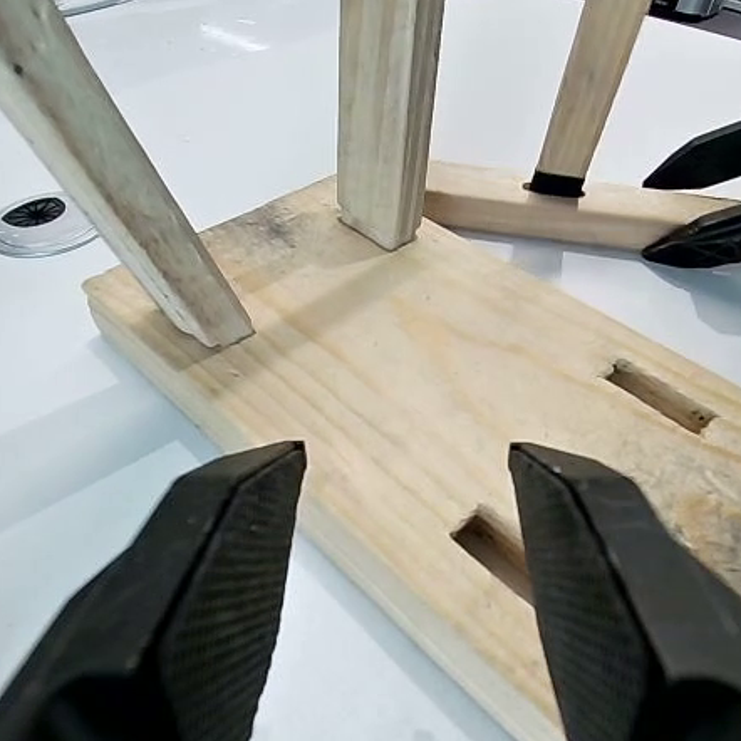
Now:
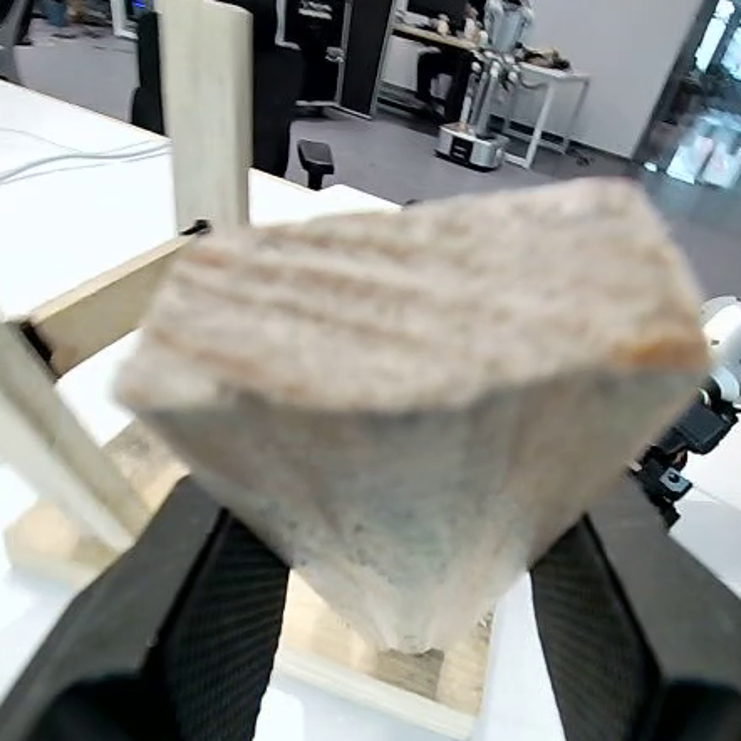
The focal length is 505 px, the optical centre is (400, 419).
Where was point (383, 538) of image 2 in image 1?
moved
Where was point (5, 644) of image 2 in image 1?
[8, 450]
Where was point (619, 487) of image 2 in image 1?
moved
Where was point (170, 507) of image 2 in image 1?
on the gripper
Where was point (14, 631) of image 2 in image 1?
[21, 435]
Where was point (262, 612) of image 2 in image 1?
on the gripper
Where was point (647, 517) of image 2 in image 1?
on the gripper
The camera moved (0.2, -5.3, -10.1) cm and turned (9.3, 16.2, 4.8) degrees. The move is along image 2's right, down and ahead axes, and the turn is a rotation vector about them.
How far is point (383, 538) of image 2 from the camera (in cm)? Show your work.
Match in image 1: it moved, so can't triangulate
Depth by eye ≈ 6.3 cm
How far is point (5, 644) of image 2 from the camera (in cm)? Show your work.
Match in image 1: (8, 450)
Lens distortion: small
With the camera's turn undone = (8, 450) rotated by (-9.3, -16.2, -4.8) degrees = (-309, 614)
Disparity in x = -309 - 5 = -314 px
Pixels from centre = -309 - 400 = -709 px
Depth = (focal length * move right - pixels from centre * move ahead) / disparity = (505 * 0.2 - (-709) * (-10.1)) / (-314) = (101 - 7160.9) / (-314) = -7059.9 / (-314) = 22.5 cm
